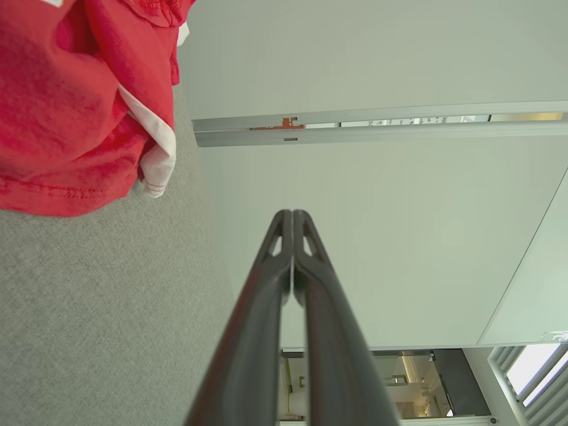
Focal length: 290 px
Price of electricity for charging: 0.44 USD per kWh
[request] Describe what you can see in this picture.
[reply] A dark two-fingered gripper points toward large pale panels, with a crumpled red and white piece of fabric lying on a grey surface.
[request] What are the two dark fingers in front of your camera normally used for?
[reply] They are used for gripping and picking up objects.
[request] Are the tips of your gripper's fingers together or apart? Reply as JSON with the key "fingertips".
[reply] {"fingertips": "together"}
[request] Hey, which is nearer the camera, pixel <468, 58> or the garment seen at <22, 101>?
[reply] The garment seen at <22, 101>.
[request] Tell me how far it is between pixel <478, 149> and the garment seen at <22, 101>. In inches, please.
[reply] 34.0 inches.
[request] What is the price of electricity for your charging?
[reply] 0.44 USD per kWh
